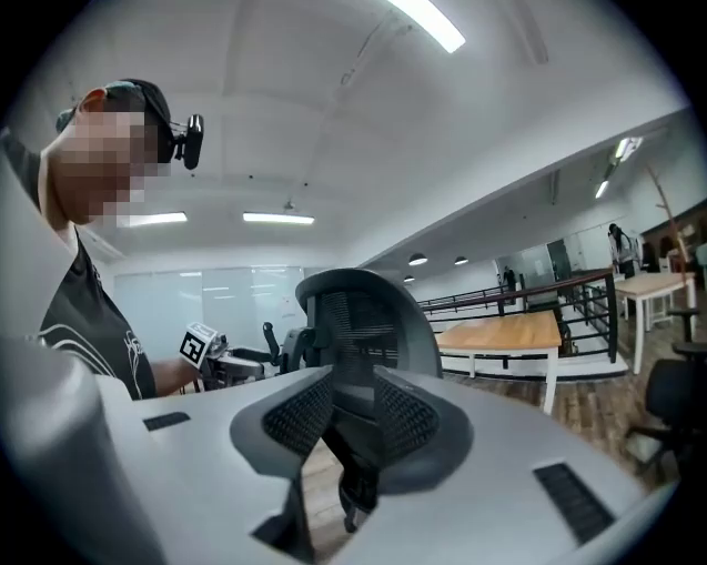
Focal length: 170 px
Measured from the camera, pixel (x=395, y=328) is 20 centimeters away.
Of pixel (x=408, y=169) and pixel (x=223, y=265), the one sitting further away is pixel (x=223, y=265).
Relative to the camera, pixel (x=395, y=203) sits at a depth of 290 centimeters.
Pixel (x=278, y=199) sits 311 centimeters from the camera.
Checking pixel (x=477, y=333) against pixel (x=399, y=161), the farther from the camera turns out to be pixel (x=399, y=161).
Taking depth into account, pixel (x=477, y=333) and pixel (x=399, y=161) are 296 centimeters apart.
